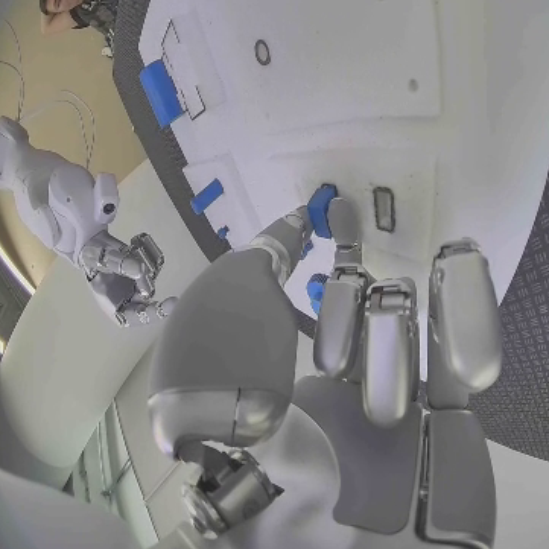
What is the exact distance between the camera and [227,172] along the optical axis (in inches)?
7.78

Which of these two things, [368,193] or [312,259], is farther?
[312,259]

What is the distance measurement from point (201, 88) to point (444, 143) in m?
0.164

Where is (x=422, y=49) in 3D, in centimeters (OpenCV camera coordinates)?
(4.8, -6.3, 4.1)

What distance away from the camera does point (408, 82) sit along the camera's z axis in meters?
0.052

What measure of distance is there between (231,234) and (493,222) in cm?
29.2

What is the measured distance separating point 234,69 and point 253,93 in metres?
0.022

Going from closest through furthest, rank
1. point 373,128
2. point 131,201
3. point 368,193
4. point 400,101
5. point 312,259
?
point 400,101 < point 373,128 < point 368,193 < point 312,259 < point 131,201

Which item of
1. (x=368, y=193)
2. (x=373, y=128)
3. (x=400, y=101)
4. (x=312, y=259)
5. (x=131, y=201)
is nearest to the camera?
(x=400, y=101)

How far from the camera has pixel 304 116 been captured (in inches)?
3.84

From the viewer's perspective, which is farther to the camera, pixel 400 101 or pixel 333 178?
pixel 333 178

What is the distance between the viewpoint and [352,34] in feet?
0.181

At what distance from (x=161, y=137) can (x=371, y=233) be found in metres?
0.402

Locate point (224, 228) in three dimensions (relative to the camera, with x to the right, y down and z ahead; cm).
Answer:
(-7.2, -5.1, 28.8)

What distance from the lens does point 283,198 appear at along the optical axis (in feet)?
0.549

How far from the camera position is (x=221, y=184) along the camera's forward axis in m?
0.219

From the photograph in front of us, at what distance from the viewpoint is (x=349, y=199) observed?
0.112 metres

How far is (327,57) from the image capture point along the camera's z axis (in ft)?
0.224

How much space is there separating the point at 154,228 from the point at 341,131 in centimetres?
152.2

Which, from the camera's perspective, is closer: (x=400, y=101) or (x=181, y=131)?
(x=400, y=101)

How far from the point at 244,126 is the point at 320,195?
8.6 centimetres

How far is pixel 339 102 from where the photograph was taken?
79mm

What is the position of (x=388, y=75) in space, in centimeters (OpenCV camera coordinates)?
(4.1, -6.2, 5.6)
